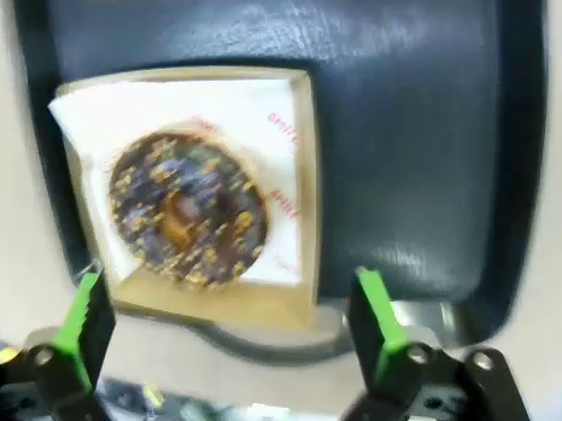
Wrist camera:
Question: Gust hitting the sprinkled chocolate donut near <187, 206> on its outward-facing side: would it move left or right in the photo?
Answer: Right.

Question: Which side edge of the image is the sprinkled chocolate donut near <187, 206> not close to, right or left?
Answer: Right.

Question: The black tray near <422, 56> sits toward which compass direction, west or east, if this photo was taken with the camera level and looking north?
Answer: East.

